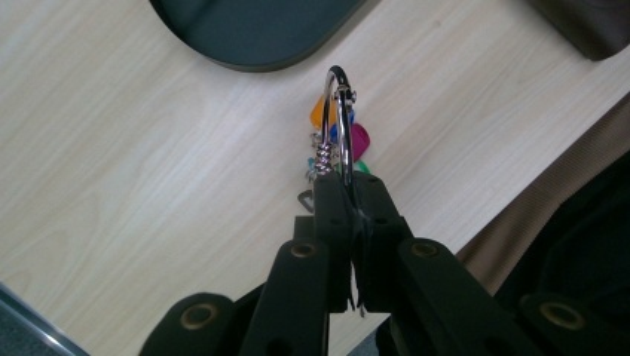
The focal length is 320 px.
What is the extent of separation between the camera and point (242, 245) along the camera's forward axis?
273mm

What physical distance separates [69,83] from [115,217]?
0.112m

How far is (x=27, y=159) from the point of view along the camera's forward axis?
259 mm

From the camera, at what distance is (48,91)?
25.2cm

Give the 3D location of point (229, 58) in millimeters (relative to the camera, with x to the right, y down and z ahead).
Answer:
(-67, -94, 251)

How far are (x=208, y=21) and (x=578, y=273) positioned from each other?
1.323ft

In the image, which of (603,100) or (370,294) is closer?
(370,294)

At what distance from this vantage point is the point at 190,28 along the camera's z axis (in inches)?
9.73

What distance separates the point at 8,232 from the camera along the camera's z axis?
266mm

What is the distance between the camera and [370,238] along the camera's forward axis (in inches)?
3.11

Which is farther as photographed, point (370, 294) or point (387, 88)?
point (387, 88)

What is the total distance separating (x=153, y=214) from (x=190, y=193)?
0.119 ft

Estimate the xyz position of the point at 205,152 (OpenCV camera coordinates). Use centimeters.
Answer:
(-8.9, -2.1, 26.1)

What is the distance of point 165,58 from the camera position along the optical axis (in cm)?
25.1

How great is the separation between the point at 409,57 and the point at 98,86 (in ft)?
0.810

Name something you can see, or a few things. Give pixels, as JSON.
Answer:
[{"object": "ring", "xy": [339, 126]}, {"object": "tags", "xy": [355, 138]}]

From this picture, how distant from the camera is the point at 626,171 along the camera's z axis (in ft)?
1.024
